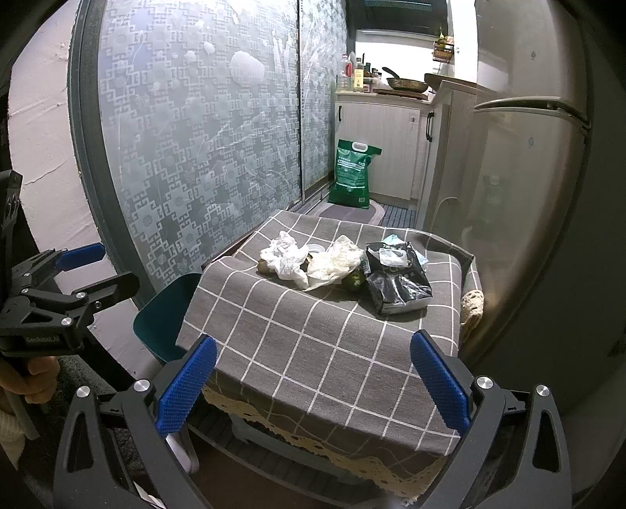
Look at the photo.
[request] Which sits closer to the camera, the grey checked cloth near <313, 337> or the dark teal bin near <166, 313>, in this frame? Answer in a sentence.
[reply] I'd say the grey checked cloth.
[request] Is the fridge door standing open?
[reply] No, it's closed.
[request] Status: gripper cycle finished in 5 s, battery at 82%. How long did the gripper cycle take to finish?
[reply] 5 s
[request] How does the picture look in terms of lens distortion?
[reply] Wide-angle, with strongly curved, dark edges.
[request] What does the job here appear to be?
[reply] It looks like crumpled tissues and other rubbish are being cleared off a small table.
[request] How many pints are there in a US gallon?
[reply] 8 pints
